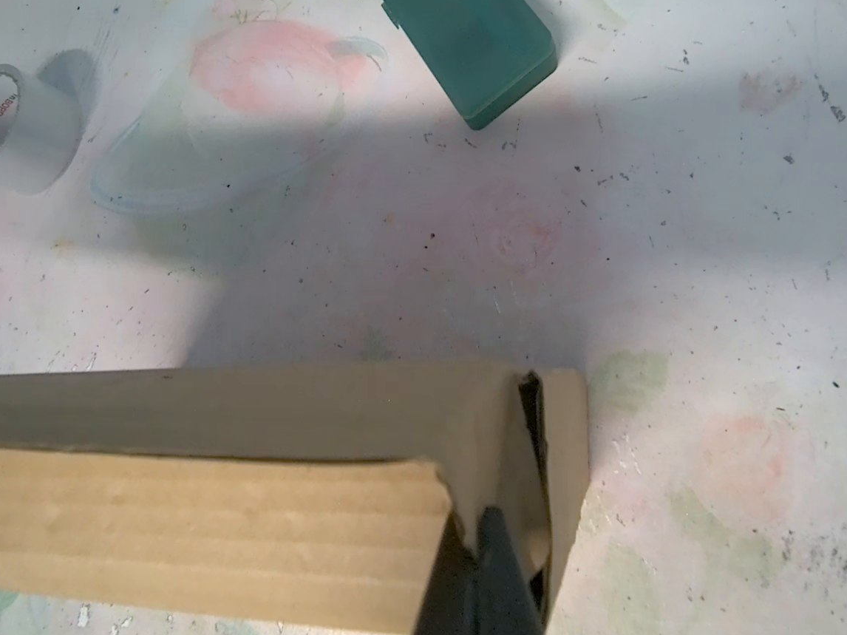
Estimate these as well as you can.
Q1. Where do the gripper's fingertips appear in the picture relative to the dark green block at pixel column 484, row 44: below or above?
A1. Below.

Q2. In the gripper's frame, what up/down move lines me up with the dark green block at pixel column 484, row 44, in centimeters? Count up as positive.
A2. 5.4

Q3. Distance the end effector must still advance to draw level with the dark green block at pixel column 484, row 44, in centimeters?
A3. 26.3

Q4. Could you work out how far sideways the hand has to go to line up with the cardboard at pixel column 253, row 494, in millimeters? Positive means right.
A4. -37

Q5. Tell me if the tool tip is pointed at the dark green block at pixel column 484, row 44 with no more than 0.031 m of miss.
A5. No.

